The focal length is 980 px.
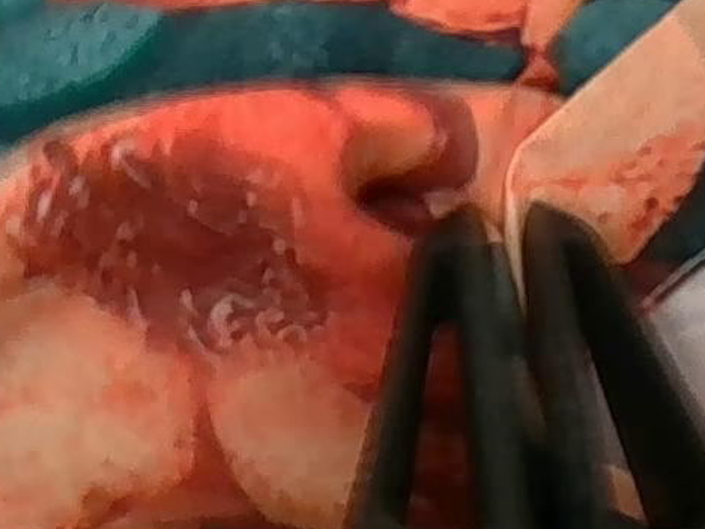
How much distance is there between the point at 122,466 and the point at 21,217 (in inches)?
1.41

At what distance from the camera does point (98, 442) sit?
124mm

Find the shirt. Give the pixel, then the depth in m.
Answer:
(131, 301), 0.128 m

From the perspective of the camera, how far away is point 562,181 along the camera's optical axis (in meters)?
0.127

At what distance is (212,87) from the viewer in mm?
139

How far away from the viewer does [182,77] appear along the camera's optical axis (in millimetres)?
141

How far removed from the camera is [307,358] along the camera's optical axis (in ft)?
0.403

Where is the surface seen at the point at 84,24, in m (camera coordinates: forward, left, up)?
(0.147, 0.039, 0.035)

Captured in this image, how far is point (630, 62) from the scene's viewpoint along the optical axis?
0.130m

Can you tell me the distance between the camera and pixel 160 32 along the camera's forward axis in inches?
5.67

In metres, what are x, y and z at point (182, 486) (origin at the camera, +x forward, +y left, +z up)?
(0.122, 0.021, -0.028)

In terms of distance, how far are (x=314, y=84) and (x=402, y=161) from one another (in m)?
0.017

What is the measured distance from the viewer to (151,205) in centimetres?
12.7

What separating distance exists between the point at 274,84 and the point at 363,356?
0.132ft
